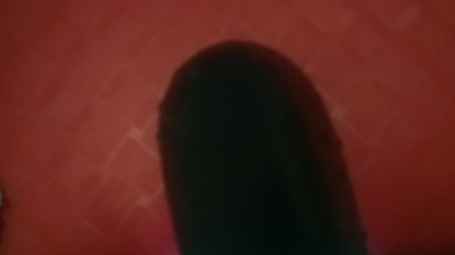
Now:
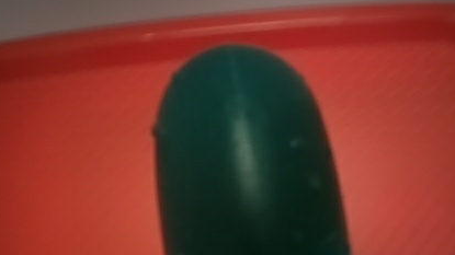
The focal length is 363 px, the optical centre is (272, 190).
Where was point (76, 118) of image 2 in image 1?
out of view
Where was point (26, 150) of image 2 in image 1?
out of view
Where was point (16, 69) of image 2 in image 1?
out of view
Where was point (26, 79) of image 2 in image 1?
out of view
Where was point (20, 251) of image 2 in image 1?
out of view
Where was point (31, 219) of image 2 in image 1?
out of view
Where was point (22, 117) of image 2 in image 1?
out of view
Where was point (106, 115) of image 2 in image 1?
out of view
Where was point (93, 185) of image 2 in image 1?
out of view
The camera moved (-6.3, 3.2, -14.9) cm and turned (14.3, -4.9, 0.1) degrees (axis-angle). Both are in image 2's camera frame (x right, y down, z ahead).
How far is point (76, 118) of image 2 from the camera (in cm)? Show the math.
In image 1: out of view, so can't triangulate
Depth by eye ≈ 22.1 cm
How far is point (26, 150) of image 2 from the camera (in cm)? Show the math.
In image 1: out of view, so can't triangulate
Depth by eye ≈ 21.8 cm
